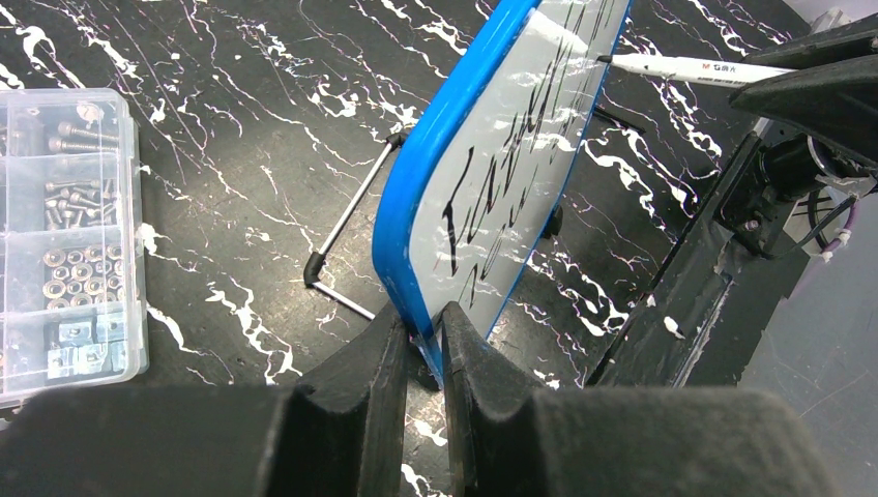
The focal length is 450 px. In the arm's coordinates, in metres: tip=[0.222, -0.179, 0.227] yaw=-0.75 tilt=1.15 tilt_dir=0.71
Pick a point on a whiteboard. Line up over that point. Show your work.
Whiteboard: at (479, 137)
Where the gripper would land: (423, 306)
Gap right in the image: about -0.005 m (as if seen from straight overhead; perspective puts the point's pixel right of the landing spot)
Gap up in the image: about 0.026 m
Image right, in the arm's axes = (cos(yaw), sin(yaw)) = (cos(-0.75), sin(-0.75)) = (0.732, -0.682)
Image up, in the arm's axes = (-sin(yaw), cos(yaw)) = (0.682, 0.732)
Move = gap right * image right + gap up * image up = -0.005 * (0.732, -0.682) + 0.026 * (0.682, 0.732) = (0.014, 0.022) m
Target = tip + move = (0.222, -0.179) + (0.014, 0.022) = (0.236, -0.157) m
Distance to move = sqrt(0.014^2 + 0.022^2) = 0.026 m
Lined up already (within 0.02 m)? 0.026 >= 0.02, so no
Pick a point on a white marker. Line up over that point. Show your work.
White marker: at (714, 72)
Where the gripper would land: (423, 306)
Gap right in the image: about 0.136 m
Gap up in the image: about 0.112 m
Image right, in the arm's axes = (cos(yaw), sin(yaw)) = (cos(-0.75), sin(-0.75)) = (0.732, -0.682)
Image up, in the arm's axes = (-sin(yaw), cos(yaw)) = (0.682, 0.732)
Move = gap right * image right + gap up * image up = 0.136 * (0.732, -0.682) + 0.112 * (0.682, 0.732) = (0.176, -0.011) m
Target = tip + move = (0.222, -0.179) + (0.176, -0.011) = (0.398, -0.190) m
Distance to move = sqrt(0.176^2 + (-0.011)^2) = 0.176 m
Lined up already (within 0.02 m)? 0.176 >= 0.02, so no
